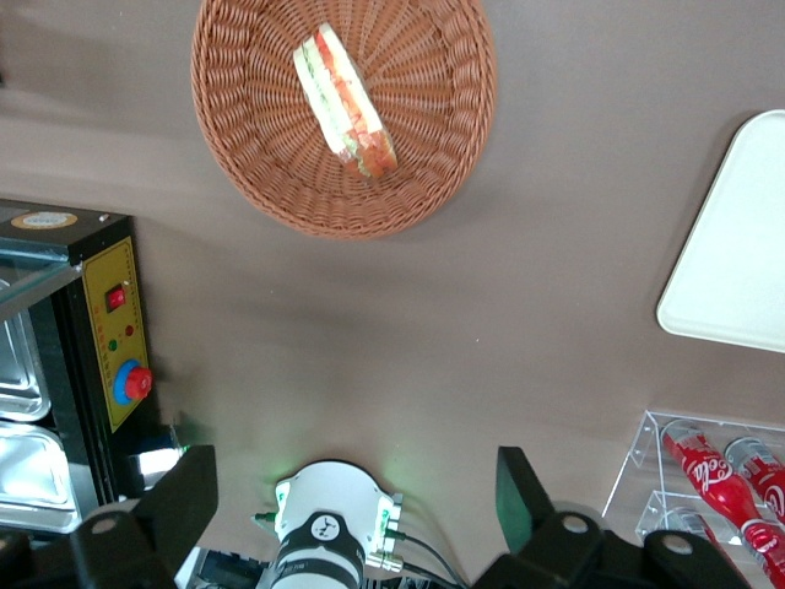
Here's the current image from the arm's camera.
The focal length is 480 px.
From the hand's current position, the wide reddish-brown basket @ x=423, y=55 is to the right.
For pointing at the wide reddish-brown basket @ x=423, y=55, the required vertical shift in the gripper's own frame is up.
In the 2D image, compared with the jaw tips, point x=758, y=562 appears lower.
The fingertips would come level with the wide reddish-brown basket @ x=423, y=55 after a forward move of 0.359 metres.
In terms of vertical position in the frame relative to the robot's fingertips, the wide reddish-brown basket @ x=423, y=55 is further up.
